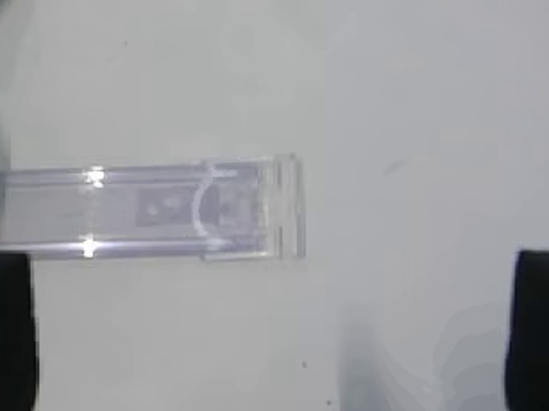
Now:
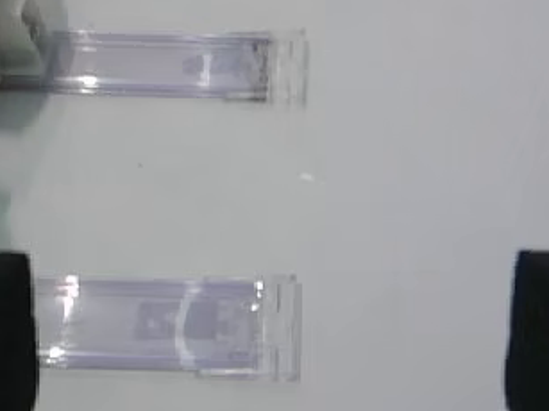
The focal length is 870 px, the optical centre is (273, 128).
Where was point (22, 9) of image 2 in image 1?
out of view
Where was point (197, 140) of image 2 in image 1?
[183, 10]
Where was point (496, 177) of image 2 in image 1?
[503, 29]
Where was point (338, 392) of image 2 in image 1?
[344, 268]
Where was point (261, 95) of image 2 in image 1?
out of view
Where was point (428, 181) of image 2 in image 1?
[430, 39]
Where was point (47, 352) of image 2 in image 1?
[51, 247]
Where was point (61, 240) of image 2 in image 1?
[52, 130]
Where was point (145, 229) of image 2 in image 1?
[137, 113]
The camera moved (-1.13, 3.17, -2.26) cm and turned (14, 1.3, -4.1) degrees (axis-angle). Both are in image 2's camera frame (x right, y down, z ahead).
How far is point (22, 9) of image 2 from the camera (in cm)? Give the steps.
Same point in image 1: out of view, so can't triangulate
Depth by eye ≈ 37.5 cm
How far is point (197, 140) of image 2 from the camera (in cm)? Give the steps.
Same point in image 1: (183, 10)
Lens distortion: small
Corrected for the turn = (183, 10) rotated by (-14, -1.3, 4.1) degrees = (164, 217)
Disparity in y = 217 - 140 = 77 px
Pixels from centre = 217 - 128 = 89 px
Depth = (focal length · move down - pixels from centre · move ahead) / disparity = (870 · 3.17 - 89 · (-2.26)) / 77 = (2757.9 - (-201.14)) / 77 = 2959.04 / 77 = 38.4 cm
